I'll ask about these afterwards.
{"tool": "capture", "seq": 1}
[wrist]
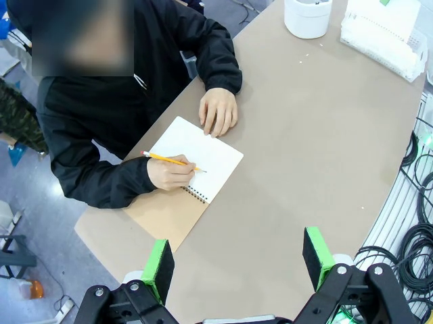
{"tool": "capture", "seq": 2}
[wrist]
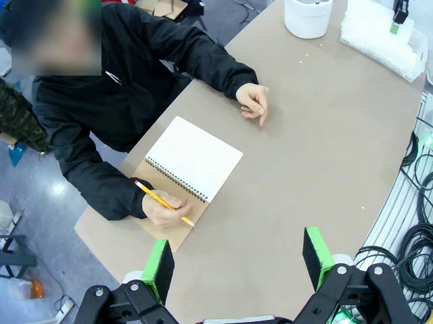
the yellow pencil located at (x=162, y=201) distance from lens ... 49.9 cm
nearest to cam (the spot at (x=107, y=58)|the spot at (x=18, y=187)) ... the spot at (x=107, y=58)
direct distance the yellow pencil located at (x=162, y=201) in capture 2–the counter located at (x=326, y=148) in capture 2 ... 39.2 cm
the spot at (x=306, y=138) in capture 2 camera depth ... 55.8 cm
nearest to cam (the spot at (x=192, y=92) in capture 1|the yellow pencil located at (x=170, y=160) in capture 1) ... the yellow pencil located at (x=170, y=160) in capture 1
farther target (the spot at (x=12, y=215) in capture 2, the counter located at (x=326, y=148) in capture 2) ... the spot at (x=12, y=215) in capture 2
